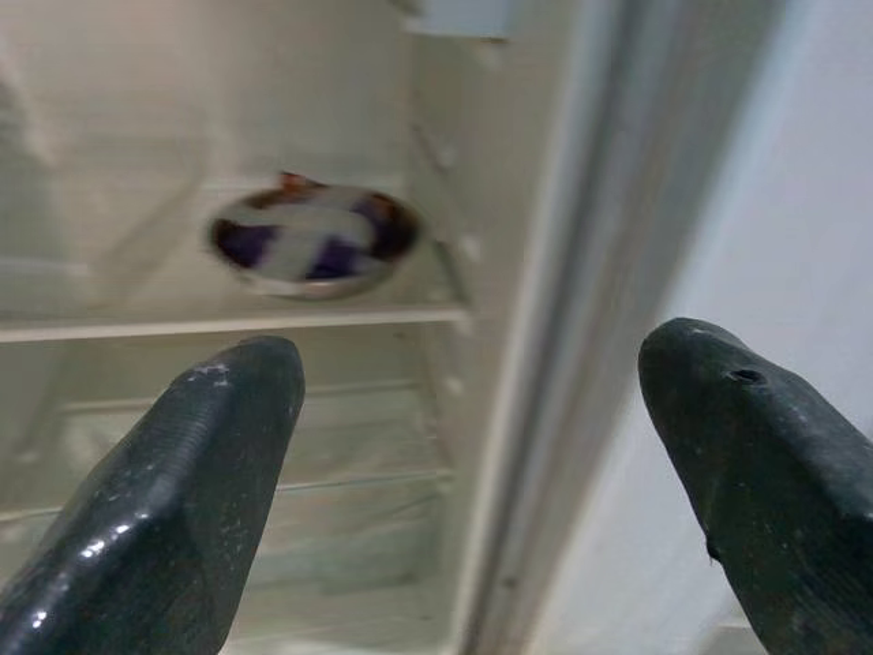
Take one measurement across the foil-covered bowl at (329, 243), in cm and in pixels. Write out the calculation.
Physical span ≈ 15.1 cm
Endpoints: (212, 219), (402, 259)
Span in pixels = √((402 - 212)² + (259 - 219)²) = 194 px
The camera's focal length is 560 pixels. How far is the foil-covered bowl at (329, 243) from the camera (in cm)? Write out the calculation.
Depth = focal length × physical span / span in pixels = 560 × 15.1 / 194 = 43.6 cm
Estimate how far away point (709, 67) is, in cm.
17.7
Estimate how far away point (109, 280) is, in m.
0.362
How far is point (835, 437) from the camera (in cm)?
6.2
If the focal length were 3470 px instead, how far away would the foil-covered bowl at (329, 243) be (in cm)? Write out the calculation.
Depth = focal length × physical span / span in pixels = 3470 × 15.1 / 194 = 270.1 cm
